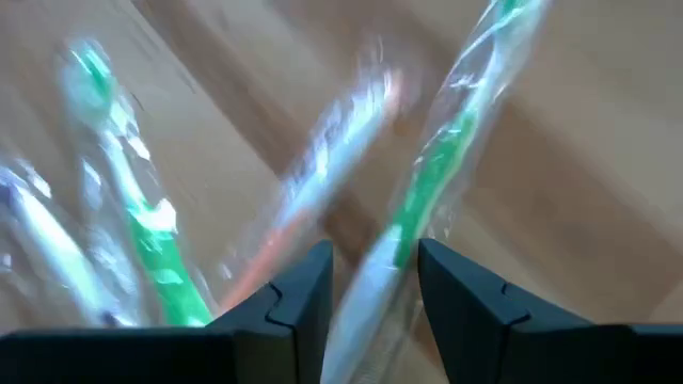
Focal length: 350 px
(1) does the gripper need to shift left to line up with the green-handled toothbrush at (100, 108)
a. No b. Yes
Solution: b.
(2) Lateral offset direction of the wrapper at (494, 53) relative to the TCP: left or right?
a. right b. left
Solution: a.
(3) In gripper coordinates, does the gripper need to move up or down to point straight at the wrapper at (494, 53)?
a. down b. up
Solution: b.
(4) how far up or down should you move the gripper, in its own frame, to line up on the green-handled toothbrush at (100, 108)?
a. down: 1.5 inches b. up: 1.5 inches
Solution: b.
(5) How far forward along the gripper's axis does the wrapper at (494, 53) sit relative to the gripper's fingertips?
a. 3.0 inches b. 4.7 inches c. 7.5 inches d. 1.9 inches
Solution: d.
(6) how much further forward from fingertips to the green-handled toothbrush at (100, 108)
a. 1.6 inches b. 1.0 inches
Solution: a.
